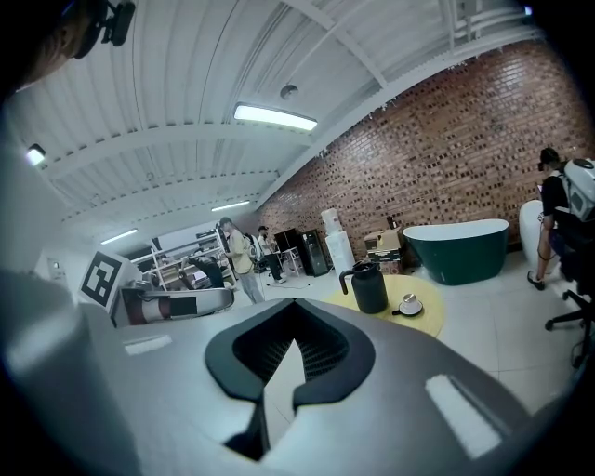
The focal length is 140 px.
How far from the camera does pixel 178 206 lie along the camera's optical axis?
3298 millimetres

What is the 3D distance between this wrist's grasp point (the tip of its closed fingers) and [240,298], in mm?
3764

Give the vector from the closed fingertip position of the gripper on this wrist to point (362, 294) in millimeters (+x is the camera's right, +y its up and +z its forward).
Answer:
(262, -180, 390)

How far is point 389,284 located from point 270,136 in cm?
254.5

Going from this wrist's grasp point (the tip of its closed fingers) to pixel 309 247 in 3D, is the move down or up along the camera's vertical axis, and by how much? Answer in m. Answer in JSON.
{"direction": "down", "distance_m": 0.235}

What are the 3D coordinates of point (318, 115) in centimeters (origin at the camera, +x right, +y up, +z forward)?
(37.8, 208.2, 201.0)

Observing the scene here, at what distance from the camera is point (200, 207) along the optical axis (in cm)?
403.0

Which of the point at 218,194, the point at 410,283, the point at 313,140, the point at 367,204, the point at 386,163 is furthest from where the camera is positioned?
the point at 218,194

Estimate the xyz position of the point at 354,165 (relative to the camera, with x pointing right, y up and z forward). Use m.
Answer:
(0.970, 1.171, 2.119)

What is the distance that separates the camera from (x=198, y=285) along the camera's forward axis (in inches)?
120.31

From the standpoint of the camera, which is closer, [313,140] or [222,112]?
[222,112]

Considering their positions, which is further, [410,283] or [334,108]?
[334,108]

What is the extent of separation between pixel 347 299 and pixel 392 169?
6.523 feet

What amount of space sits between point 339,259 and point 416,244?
4.363 feet

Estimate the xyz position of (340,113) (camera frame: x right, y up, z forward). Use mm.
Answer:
(763, 2102, 1937)

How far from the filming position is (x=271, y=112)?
1.275 metres

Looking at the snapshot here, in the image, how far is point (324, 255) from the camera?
3.211 meters

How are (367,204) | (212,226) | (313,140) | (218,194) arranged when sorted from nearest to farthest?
(367,204)
(313,140)
(218,194)
(212,226)

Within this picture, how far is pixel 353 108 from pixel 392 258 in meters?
2.440

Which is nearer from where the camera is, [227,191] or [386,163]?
[386,163]

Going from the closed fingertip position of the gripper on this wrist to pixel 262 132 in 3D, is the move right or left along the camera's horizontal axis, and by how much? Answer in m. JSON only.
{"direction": "left", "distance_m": 0.547}

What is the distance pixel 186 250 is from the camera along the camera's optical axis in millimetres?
4081

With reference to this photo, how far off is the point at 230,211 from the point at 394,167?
508.2 cm

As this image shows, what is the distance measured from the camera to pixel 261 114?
1253 millimetres

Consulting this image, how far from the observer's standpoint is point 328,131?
87.30 inches

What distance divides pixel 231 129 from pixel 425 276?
3.412 m

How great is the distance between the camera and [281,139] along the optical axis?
2.218 metres
